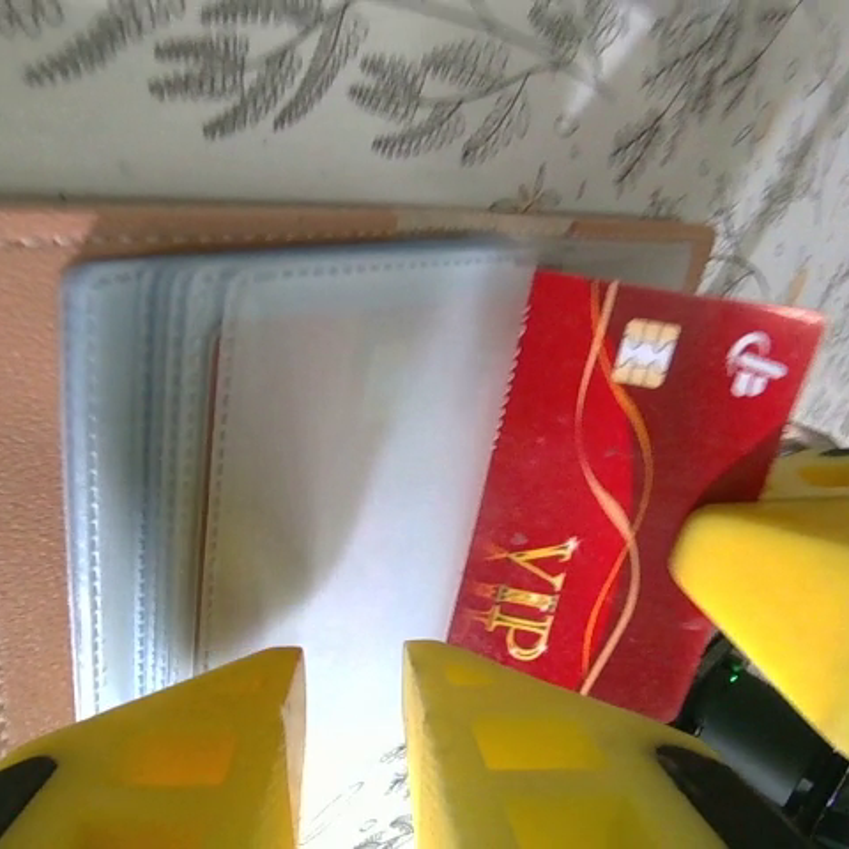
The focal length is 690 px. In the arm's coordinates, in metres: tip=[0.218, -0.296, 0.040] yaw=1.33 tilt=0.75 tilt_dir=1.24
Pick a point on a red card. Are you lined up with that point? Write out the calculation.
Red card: at (619, 478)
Spot straight below the gripper: (261, 597)
Gap right in the image ≈ 0.063 m
Gap up in the image ≈ 0.004 m
Image right, in the arm's axes = (cos(yaw), sin(yaw)) = (cos(1.33), sin(1.33)) = (0.238, 0.971)
Image up, in the arm's axes = (-sin(yaw), cos(yaw)) = (-0.971, 0.238)
Move = gap right × image right + gap up × image up = 0.063 × (0.238, 0.971) + 0.004 × (-0.971, 0.238) = (0.011, 0.062) m
New position = tip + move = (0.218, -0.296) + (0.011, 0.062) = (0.229, -0.234) m
Distance to move = √(0.011² + 0.062²) = 0.063 m
Lined up (within 0.02 m)? 0.063 ≥ 0.02, so no
